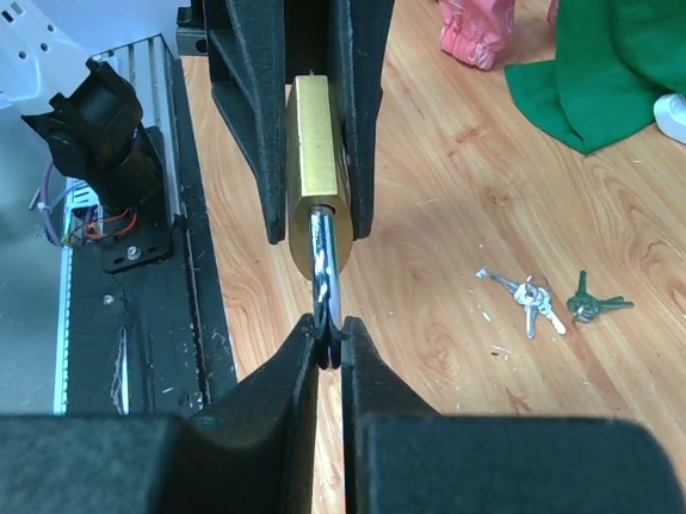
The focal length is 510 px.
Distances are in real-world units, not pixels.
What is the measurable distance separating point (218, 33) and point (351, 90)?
6.0 centimetres

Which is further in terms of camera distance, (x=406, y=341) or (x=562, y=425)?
(x=406, y=341)

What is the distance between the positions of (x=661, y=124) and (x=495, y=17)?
0.641 feet

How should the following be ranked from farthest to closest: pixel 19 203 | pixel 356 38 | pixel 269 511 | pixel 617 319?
pixel 19 203
pixel 617 319
pixel 356 38
pixel 269 511

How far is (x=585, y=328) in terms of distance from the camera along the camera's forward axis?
15.58 inches

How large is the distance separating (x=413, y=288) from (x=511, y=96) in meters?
0.26

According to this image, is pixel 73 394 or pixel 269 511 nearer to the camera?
pixel 269 511

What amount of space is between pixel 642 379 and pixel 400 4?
21.75 inches

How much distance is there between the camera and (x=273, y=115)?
5.75 inches

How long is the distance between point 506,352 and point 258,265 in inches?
9.31

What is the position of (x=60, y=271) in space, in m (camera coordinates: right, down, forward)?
(-0.286, 0.015, 0.526)

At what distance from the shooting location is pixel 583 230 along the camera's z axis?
444 millimetres

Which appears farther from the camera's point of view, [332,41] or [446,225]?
[446,225]

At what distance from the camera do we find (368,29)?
0.479 feet

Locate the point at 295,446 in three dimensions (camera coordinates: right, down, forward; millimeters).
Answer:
(-6, 26, 69)

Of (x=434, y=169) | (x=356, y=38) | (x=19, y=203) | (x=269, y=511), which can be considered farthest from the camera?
(x=19, y=203)

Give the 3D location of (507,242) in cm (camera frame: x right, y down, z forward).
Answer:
(14.7, -1.3, 45.2)

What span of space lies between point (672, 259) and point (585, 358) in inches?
4.71

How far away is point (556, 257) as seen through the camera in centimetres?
43.5

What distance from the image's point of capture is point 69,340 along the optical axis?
18.71 inches

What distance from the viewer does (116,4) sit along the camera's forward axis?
702 mm

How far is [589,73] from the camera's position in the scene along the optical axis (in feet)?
1.62

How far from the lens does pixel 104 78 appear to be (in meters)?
0.45
